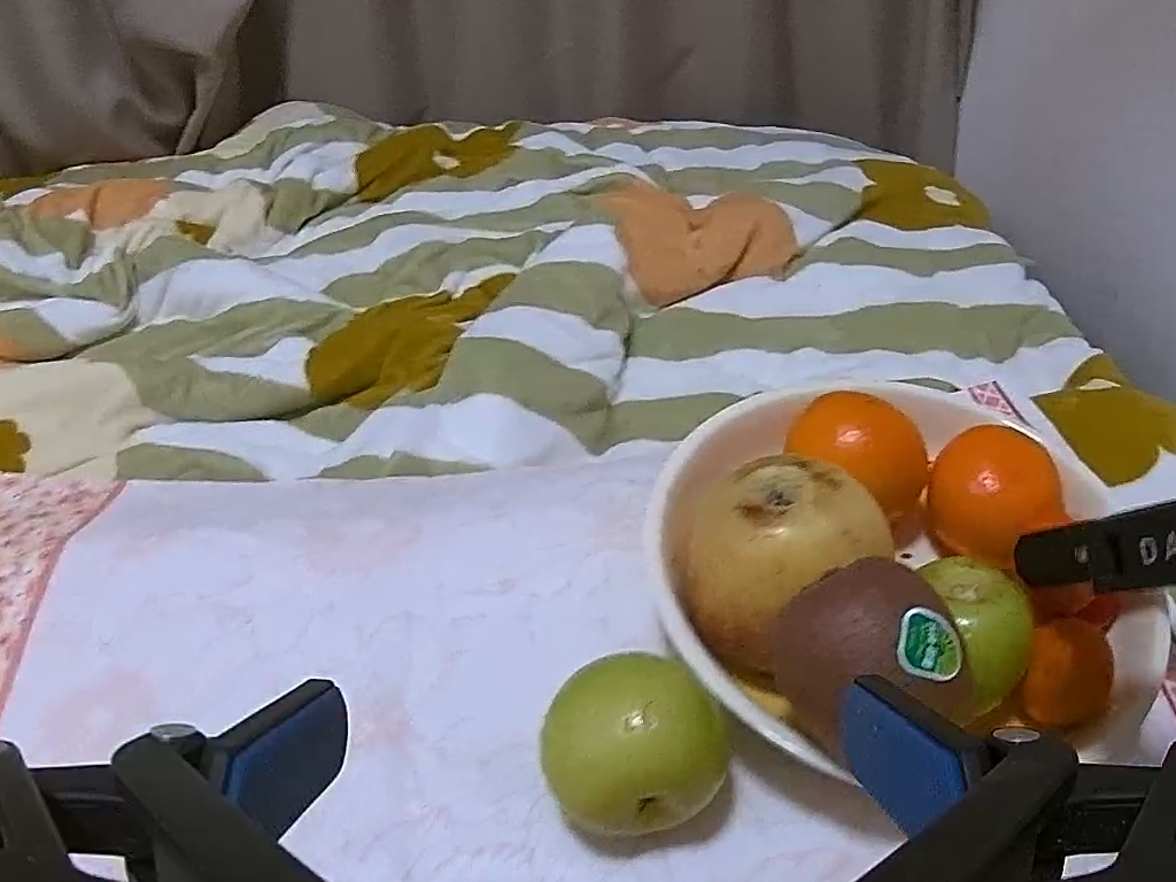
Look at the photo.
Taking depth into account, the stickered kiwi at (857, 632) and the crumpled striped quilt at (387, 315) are 63.7 centimeters apart.
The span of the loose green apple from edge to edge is 5.4 centimeters.
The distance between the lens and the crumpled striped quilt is 76.1 centimeters.
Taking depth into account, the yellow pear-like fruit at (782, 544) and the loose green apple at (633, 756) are 7.8 centimeters apart.
